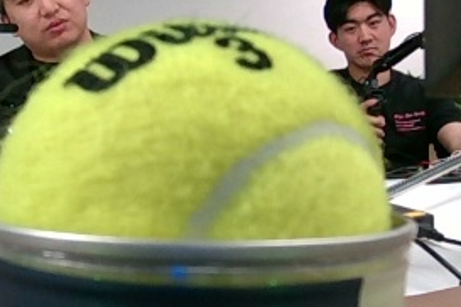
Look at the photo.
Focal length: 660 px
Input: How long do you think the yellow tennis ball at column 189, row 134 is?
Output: Approx. 56 mm.
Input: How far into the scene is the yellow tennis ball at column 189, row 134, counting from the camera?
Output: Approx. 86 mm.
